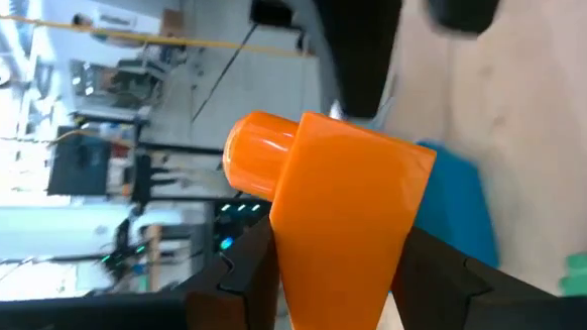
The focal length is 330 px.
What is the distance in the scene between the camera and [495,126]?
0.285m

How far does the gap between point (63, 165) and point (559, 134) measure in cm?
272.1

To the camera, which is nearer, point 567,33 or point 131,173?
point 567,33

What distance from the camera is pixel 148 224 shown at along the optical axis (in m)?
2.628

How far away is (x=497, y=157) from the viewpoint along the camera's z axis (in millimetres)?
282

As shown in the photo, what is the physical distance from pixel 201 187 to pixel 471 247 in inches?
119.57

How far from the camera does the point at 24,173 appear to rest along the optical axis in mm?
3798

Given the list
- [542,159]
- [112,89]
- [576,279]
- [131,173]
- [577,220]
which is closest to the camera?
[576,279]

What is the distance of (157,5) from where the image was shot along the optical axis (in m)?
4.917

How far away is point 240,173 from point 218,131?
405.5 cm

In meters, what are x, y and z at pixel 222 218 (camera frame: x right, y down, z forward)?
(-0.539, 0.406, 2.489)

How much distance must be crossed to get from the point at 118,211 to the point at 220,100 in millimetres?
1757

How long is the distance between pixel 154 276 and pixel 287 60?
198.3cm

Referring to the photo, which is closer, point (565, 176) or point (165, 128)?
point (565, 176)

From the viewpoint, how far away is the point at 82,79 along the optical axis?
4.518 meters

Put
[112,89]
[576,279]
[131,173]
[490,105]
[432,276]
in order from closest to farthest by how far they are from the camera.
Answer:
[432,276] < [576,279] < [490,105] < [131,173] < [112,89]

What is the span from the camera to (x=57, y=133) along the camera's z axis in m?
2.352

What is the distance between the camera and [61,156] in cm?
229.9

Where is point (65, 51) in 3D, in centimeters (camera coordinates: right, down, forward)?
(-304.3, -150.4, 440.4)

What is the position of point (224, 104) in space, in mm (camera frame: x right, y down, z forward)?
(-823, -721, 3929)

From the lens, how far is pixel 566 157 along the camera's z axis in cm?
23.7

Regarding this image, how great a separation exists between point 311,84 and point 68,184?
5.941ft

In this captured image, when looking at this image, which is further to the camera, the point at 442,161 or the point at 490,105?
the point at 490,105
